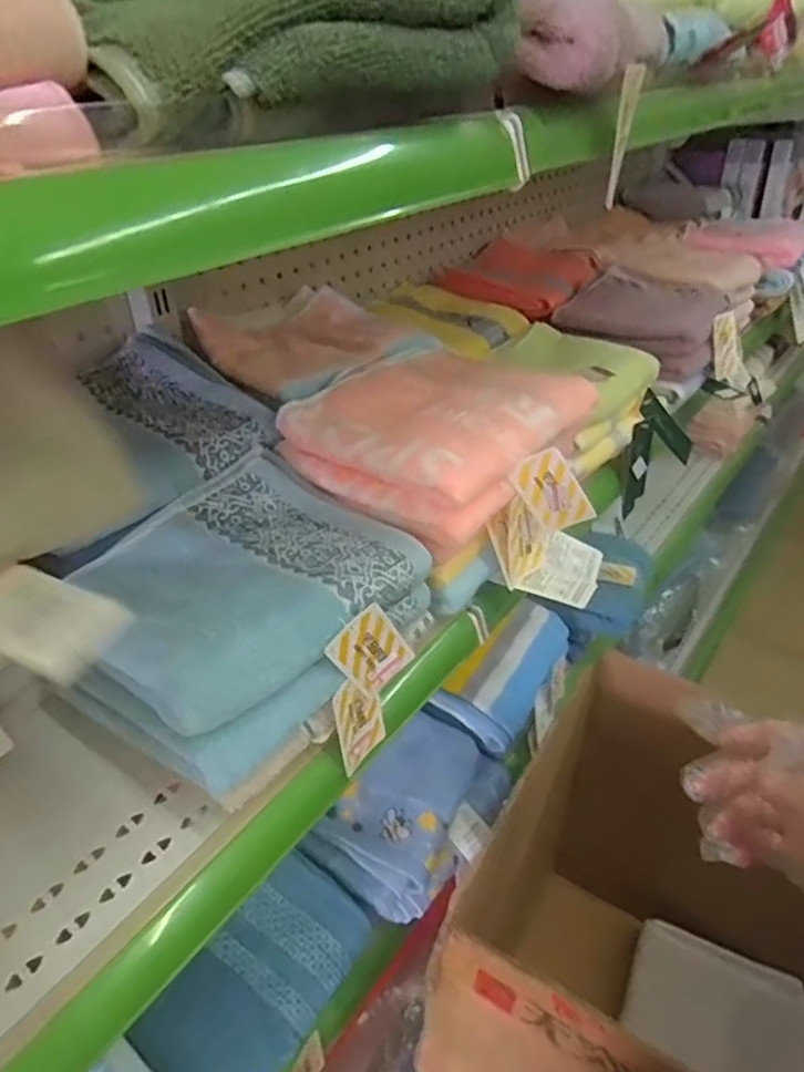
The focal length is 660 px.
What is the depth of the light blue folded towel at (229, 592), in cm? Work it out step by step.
Endpoints: (120, 685), (363, 515)
True span ≈ 18.1 cm
Apparent span = √((363 - 120)² + (685 - 515)²) = 297 px
Distance from the camera = focal length × true span / apparent span = 660 × 18.1 / 297 = 40.2 cm
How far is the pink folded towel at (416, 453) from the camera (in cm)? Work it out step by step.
Endpoints: (276, 416), (590, 416)
True span ≈ 23.8 cm
Apparent span = 590 - 276 = 314 px
Distance from the camera = focal length × true span / apparent span = 660 × 23.8 / 314 = 50.0 cm
